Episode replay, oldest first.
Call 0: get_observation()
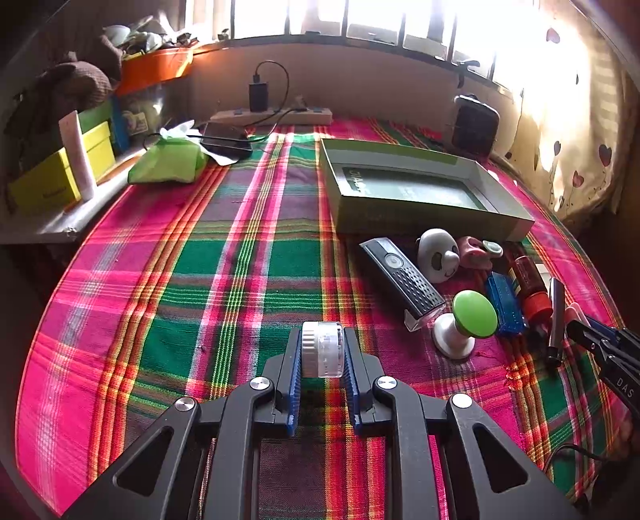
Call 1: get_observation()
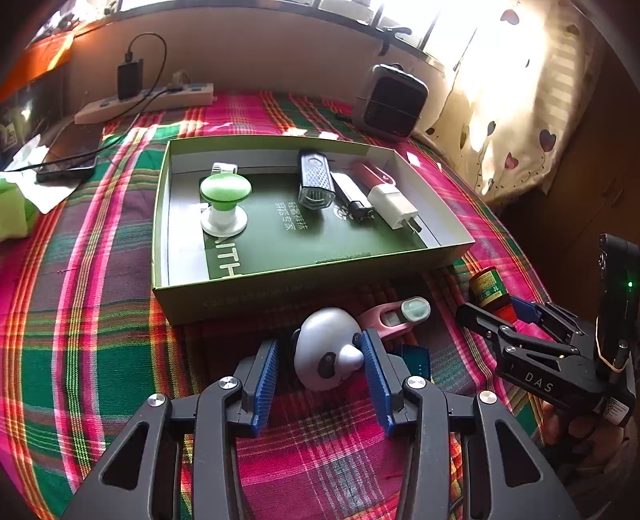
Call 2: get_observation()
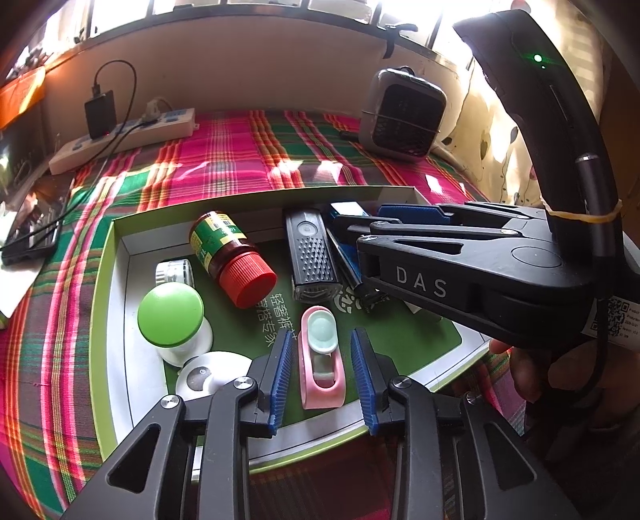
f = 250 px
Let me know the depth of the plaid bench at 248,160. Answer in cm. 24.8 cm
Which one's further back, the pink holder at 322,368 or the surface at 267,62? the surface at 267,62
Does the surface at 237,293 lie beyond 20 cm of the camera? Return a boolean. false
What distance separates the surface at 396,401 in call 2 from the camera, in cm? 7.2 cm
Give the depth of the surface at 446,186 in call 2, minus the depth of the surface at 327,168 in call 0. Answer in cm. 9.4 cm
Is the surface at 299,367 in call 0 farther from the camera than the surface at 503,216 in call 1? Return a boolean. false
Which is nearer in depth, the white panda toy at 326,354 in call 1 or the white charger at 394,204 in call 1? the white panda toy
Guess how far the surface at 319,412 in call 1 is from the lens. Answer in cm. 11.2 cm
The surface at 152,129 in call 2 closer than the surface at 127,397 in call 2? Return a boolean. false
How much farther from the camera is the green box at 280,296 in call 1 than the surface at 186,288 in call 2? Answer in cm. 2.5 cm
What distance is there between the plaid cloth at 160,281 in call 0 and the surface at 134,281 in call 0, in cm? 2.7 cm
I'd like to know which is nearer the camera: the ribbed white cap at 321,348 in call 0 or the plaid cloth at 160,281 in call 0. the ribbed white cap
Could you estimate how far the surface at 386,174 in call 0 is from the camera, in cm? 28.7 cm
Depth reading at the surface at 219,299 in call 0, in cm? 15.3 cm
